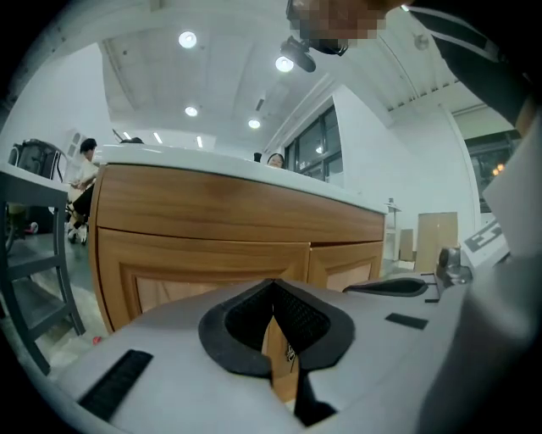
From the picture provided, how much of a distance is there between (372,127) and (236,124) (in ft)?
18.337

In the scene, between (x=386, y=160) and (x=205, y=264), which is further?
(x=386, y=160)

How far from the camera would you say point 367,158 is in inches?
82.11

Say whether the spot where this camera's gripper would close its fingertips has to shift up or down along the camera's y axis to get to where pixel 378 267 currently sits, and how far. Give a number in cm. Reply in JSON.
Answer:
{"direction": "down", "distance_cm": 8.6}

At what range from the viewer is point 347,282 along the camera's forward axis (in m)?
0.227

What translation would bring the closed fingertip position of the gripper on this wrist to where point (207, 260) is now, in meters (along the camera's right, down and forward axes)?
(-0.076, -0.007, 0.016)

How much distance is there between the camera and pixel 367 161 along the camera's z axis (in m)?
2.088

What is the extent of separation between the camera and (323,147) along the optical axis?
11.967 ft

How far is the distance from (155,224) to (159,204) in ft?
0.067

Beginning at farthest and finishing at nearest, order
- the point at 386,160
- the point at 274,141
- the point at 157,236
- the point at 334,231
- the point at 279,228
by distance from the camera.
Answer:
the point at 274,141 → the point at 386,160 → the point at 334,231 → the point at 279,228 → the point at 157,236

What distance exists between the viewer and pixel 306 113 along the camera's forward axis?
3.878m

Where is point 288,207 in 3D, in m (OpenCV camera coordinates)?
(0.022, -0.013, 0.165)

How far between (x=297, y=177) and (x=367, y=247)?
0.235m

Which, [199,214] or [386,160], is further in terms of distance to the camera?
[386,160]

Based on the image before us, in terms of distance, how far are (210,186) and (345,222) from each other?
221 millimetres

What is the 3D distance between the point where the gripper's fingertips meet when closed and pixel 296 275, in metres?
0.067

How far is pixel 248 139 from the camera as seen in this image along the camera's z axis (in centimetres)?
604.7

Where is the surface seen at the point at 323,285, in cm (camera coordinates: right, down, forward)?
(8.7, 11.3, 19.1)

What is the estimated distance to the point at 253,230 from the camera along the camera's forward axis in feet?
0.480

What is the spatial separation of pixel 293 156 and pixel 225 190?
5853mm

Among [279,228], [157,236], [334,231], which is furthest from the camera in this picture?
[334,231]

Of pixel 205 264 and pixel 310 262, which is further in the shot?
pixel 310 262

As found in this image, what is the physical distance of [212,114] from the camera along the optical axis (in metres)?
4.546

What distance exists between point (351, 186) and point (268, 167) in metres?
2.926

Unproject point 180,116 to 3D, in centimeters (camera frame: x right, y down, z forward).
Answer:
(-407.8, -454.7, 415.7)

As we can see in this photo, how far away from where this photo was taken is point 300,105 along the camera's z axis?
364.5 cm

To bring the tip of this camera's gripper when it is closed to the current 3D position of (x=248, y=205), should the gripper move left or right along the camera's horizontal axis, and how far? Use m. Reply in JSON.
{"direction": "left", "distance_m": 0.034}
